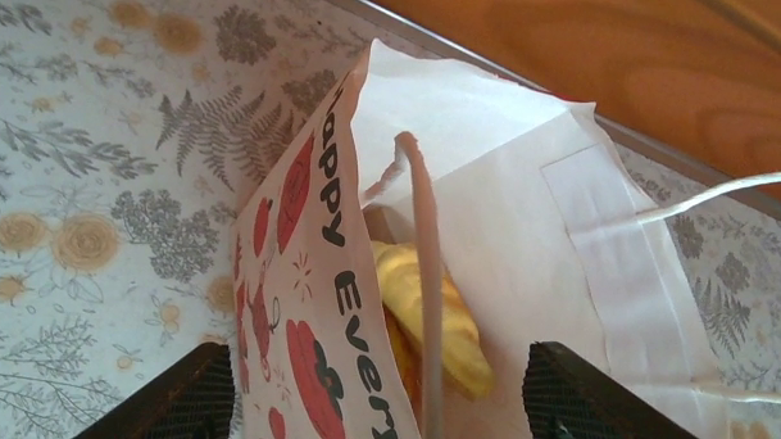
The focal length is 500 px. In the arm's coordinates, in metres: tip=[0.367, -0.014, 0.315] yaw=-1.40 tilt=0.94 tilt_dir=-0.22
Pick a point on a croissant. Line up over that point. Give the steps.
Croissant: at (468, 371)
Where the gripper would land: (180, 388)
Gap right in the picture ≈ 0.137 m
Gap up in the picture ≈ 0.008 m
Picture right, in the arm's axes = (cos(yaw), sin(yaw)) = (cos(-1.40), sin(-1.40)) = (0.170, -0.985)
Picture up, in the arm's axes = (-sin(yaw), cos(yaw)) = (0.985, 0.170)
Move = gap right × picture right + gap up × picture up = 0.137 × (0.170, -0.985) + 0.008 × (0.985, 0.170) = (0.031, -0.134) m
Goal = tip + move = (0.367, -0.014) + (0.031, -0.134) = (0.398, -0.148) m
Distance to move = √(0.031² + (-0.134)²) = 0.138 m
Lined up before moving (within 0.02 m)? 0.138 ≥ 0.02, so no
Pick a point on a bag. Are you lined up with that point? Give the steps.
Bag: at (554, 258)
Where the gripper would land: (180, 388)
Gap right in the picture ≈ 0.162 m
Gap up in the picture ≈ 0.063 m
Picture right, in the arm's axes = (cos(yaw), sin(yaw)) = (cos(-1.40), sin(-1.40)) = (0.170, -0.985)
Picture up, in the arm's axes = (-sin(yaw), cos(yaw)) = (0.985, 0.170)
Move = gap right × picture right + gap up × picture up = 0.162 × (0.170, -0.985) + 0.063 × (0.985, 0.170) = (0.090, -0.149) m
Goal = tip + move = (0.367, -0.014) + (0.090, -0.149) = (0.457, -0.163) m
Distance to move = √(0.090² + (-0.149)²) = 0.174 m
Lined up (within 0.02 m)? 0.174 ≥ 0.02, so no
